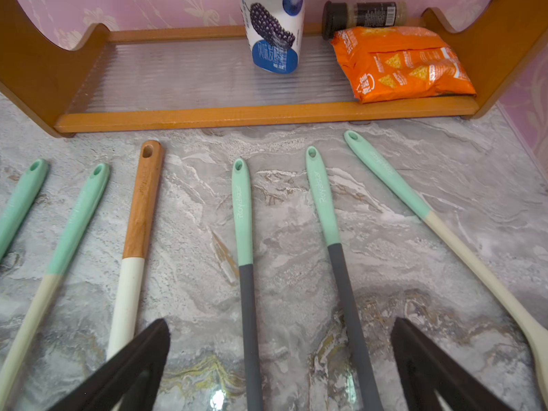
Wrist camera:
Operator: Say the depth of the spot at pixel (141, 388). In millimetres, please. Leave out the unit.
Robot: 84
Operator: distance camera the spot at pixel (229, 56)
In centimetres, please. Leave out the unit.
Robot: 33.8
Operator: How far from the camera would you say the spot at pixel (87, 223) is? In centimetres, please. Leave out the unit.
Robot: 22.3
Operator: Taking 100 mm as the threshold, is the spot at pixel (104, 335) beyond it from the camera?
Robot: Yes.
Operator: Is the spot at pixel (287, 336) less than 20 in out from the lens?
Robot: Yes.
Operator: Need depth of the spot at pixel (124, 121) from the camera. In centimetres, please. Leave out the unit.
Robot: 25.9
